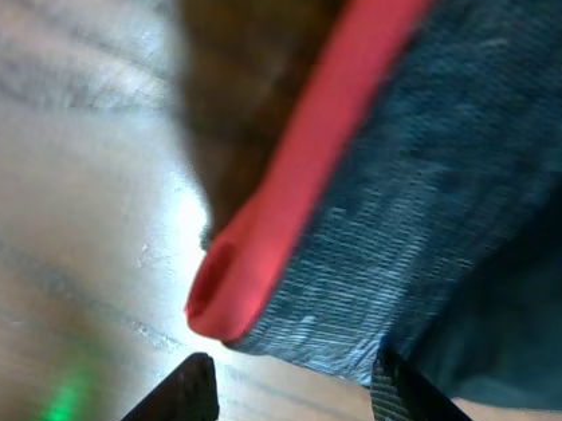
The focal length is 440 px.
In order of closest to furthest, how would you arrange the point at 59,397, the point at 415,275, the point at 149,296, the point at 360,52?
the point at 360,52 → the point at 415,275 → the point at 149,296 → the point at 59,397

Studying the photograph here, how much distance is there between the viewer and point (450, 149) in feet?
0.235

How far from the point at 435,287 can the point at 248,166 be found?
46mm

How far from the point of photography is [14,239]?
101 mm

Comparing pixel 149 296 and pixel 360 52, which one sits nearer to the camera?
pixel 360 52

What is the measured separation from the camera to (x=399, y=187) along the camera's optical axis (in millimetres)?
73

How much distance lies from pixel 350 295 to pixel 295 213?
0.072 ft

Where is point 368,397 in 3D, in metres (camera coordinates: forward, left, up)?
(0.137, -0.028, -0.060)

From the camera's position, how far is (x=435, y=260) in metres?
0.085

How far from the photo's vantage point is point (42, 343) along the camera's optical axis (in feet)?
0.407

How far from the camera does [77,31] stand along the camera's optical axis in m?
0.074

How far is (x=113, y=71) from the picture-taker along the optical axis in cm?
7.8

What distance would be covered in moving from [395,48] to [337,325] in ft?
0.172

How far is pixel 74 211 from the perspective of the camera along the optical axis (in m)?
0.095

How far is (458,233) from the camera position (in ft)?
0.272

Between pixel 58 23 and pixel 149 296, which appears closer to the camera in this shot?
pixel 58 23

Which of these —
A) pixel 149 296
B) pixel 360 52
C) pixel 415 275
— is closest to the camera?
pixel 360 52

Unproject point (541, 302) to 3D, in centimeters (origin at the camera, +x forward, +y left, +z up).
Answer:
(9.9, -6.1, -2.2)

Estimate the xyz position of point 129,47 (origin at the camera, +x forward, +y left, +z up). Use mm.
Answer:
(75, 26, 28)

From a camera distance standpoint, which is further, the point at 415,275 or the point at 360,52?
the point at 415,275

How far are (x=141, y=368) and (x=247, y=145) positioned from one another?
8.2cm
